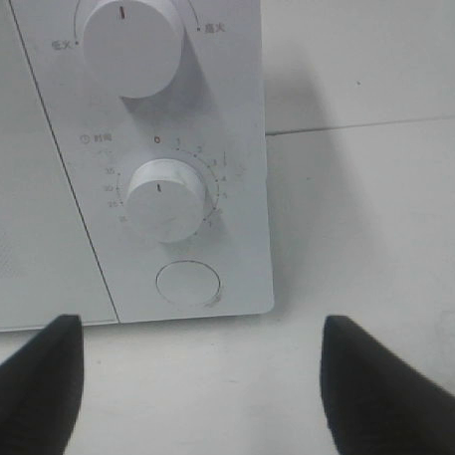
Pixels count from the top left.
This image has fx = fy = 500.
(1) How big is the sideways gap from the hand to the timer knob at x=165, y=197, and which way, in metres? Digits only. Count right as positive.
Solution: -0.015
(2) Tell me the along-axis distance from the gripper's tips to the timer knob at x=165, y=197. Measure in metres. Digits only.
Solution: 0.108
